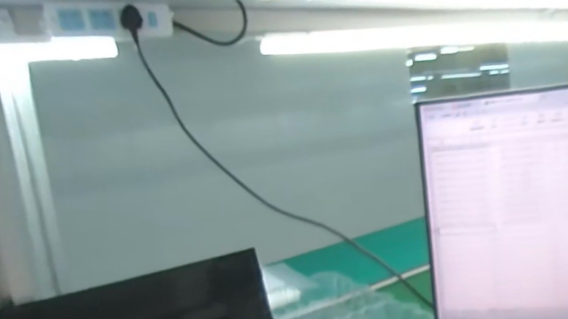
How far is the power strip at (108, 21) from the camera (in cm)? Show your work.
Endpoints: (45, 21), (172, 21)
Actual size ≈ 21.2 cm
Size in the image = 172 - 45 = 127 px
Focal length ≈ 450 px
Distance = focal length · actual size / size in the image = 450 · 21.2 / 127 = 75.1 cm
